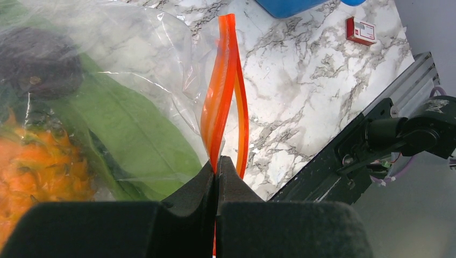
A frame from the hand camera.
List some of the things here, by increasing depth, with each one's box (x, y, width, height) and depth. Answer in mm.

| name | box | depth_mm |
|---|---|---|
| orange spiky fruit | [0, 110, 94, 138] | 182 |
| dark purple round fruit | [0, 27, 83, 72] | 214 |
| small red box | [346, 17, 30, 29] | 429 |

